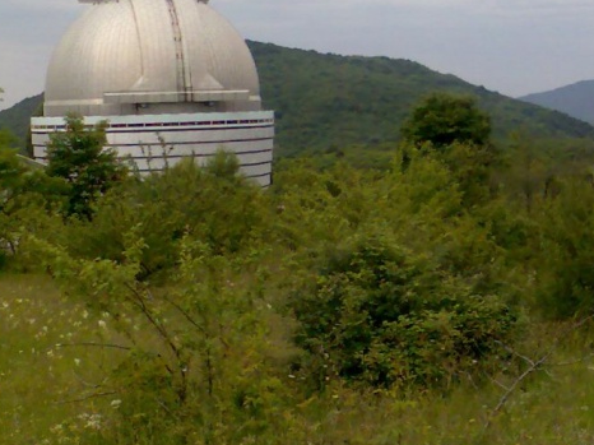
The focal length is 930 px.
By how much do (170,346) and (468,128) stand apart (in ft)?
89.4

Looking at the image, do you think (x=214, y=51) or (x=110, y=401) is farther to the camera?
(x=214, y=51)

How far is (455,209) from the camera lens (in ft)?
63.0

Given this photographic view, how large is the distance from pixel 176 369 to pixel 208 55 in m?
36.7

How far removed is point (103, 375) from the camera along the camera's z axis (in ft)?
24.4

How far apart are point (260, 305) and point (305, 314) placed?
1043mm

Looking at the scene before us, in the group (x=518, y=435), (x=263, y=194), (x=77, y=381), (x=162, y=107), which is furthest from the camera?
(x=162, y=107)

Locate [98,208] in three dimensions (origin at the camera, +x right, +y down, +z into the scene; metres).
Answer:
(-3.30, -0.24, 15.70)

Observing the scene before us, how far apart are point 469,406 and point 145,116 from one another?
114 ft

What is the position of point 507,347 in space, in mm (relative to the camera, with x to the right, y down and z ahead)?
(1679, 991, 7426)

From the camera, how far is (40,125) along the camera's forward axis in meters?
40.5

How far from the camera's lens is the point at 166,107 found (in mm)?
41199

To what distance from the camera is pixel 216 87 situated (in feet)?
137

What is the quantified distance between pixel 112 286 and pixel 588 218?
18.5 ft

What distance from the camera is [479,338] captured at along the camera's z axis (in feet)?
25.6

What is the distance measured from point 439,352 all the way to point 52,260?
299 cm

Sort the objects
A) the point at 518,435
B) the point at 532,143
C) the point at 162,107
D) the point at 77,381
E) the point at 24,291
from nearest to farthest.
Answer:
the point at 518,435 < the point at 77,381 < the point at 24,291 < the point at 532,143 < the point at 162,107

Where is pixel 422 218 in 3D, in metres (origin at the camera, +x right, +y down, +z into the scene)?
(1.62, -0.05, 11.98)

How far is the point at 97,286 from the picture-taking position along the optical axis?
636cm

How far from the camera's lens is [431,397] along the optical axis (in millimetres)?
6723

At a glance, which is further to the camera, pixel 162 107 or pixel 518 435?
pixel 162 107

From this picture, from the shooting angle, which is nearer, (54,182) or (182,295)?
(182,295)

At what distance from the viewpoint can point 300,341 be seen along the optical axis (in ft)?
25.2
